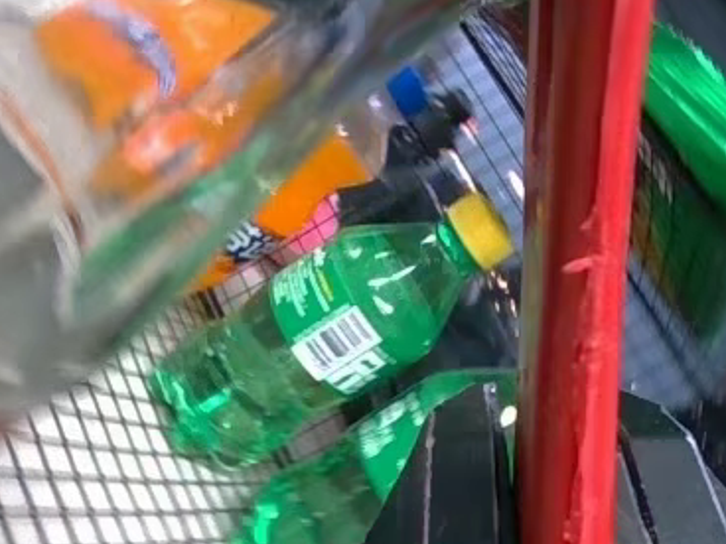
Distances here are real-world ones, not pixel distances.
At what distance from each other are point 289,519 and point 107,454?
3.08 inches

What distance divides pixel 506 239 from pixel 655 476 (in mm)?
239

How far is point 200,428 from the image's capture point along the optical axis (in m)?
0.316

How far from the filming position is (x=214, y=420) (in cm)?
31.3

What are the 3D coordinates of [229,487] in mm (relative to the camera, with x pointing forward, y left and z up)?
(319, 54, -88)

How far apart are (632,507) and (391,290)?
22.6cm

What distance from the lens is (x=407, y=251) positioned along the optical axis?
0.301 metres

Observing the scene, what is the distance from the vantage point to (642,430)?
0.247 ft

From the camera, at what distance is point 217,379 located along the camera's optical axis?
0.314 meters

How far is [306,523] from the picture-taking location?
30.3 centimetres

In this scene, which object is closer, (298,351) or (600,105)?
(600,105)

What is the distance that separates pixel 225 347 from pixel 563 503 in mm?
269

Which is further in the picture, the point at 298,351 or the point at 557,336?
the point at 298,351

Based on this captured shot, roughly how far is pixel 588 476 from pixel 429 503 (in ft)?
0.060

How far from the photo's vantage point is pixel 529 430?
6.0cm

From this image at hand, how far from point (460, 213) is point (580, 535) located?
0.814ft

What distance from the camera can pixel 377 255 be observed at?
11.81 inches

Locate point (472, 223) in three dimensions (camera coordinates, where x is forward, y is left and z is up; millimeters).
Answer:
(299, -43, 19)

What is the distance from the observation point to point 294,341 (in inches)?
11.72

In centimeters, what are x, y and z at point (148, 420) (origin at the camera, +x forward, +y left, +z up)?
(30.1, 8.0, -5.7)
